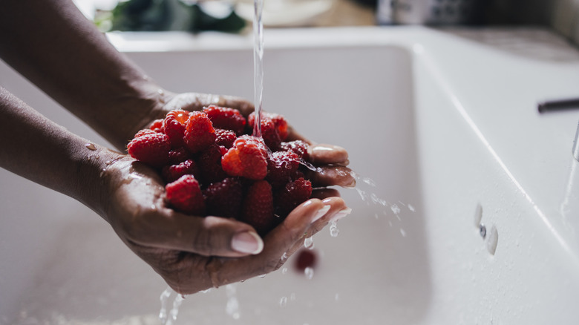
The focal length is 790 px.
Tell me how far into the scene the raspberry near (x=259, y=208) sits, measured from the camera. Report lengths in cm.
42.8
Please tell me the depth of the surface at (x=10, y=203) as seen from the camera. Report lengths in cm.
59.6
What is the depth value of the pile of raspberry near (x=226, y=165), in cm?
43.8
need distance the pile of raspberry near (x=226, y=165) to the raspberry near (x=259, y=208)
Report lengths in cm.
3.1
